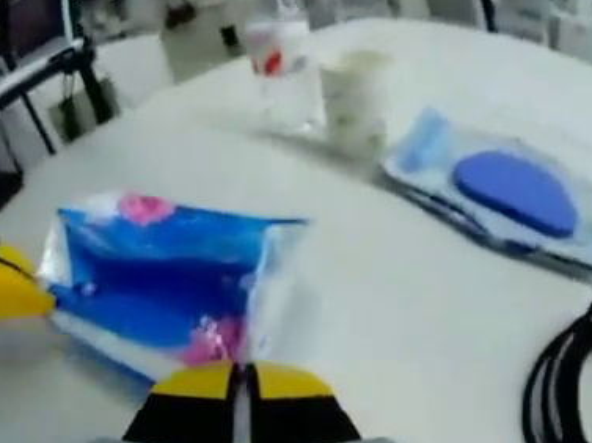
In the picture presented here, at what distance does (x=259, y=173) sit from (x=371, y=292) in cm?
15.0

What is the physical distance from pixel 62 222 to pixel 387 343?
0.19 meters

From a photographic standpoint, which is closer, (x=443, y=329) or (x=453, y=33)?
(x=443, y=329)

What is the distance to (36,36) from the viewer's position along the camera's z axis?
416 mm

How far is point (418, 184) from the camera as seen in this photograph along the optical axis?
0.23 m

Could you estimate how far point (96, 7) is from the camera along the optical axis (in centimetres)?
375.8

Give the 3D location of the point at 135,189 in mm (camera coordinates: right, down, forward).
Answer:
(-152, -31, 291)

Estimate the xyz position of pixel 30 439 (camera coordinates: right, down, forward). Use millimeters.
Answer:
(-142, 129, 112)

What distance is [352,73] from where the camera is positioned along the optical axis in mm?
225

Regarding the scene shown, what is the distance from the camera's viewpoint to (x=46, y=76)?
1.293 feet

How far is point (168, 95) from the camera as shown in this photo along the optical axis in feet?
1.68

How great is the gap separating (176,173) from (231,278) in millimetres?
191

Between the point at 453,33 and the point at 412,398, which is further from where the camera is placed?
the point at 453,33

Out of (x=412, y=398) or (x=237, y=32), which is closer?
(x=412, y=398)

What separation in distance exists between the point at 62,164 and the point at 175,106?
0.629 ft

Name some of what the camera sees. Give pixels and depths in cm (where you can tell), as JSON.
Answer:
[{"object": "clear water bottle", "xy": [281, 36]}, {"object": "paper cup", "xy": [357, 99], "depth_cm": 24.0}, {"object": "white table", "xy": [426, 303], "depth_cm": 17.0}]

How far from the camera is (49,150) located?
1.19 metres

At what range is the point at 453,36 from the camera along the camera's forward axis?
641 mm
